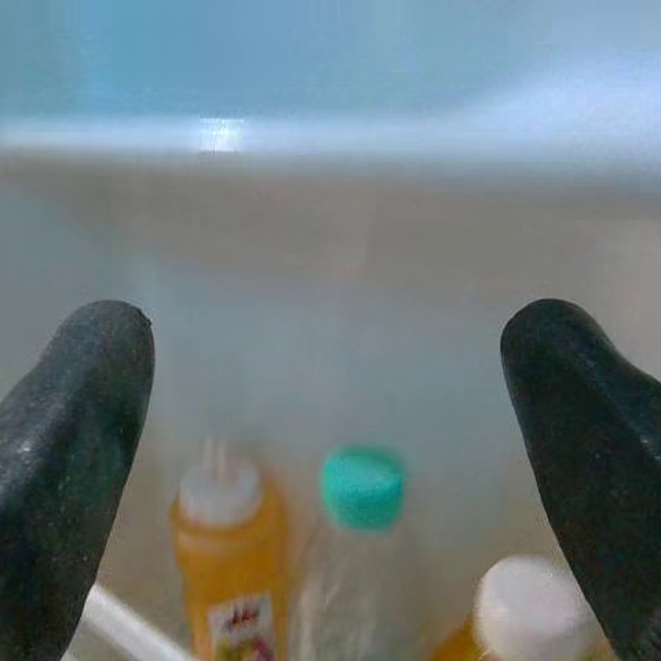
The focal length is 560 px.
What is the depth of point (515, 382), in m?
0.10
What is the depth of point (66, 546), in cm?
6.6
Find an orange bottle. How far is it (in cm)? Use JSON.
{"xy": [226, 552], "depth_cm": 23.6}
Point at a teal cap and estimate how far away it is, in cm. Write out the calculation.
Location: (361, 490)
Edges: (321, 483), (404, 491)
Size in pixels = sqrt((404 - 321)^2 + (491 - 483)^2) = 83 px
Real size: about 2.6 cm
Depth = focal length * real size / size in pixels = 560 * 2.6 / 83 = 17.5 cm
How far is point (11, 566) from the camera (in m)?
0.06
